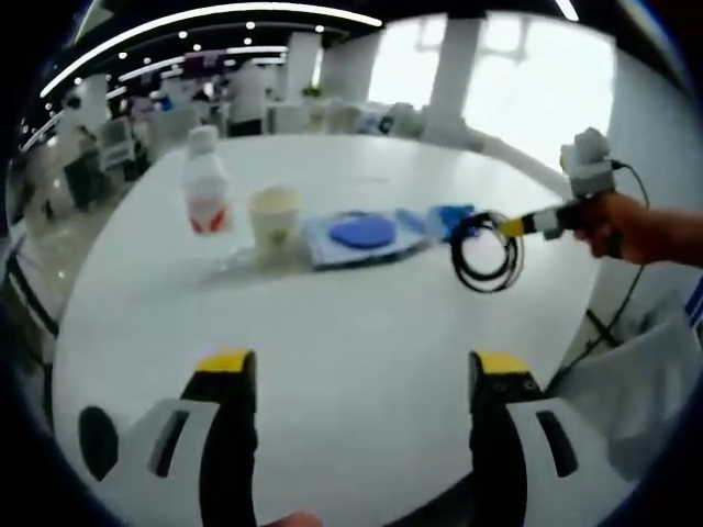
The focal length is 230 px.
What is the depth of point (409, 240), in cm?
36.0
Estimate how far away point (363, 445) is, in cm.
14.3
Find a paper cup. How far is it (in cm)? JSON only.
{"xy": [275, 208], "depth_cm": 25.3}
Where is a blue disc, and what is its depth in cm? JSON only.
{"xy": [369, 231], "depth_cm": 36.2}
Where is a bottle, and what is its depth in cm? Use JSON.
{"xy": [205, 181], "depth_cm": 19.0}
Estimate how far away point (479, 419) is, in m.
0.06
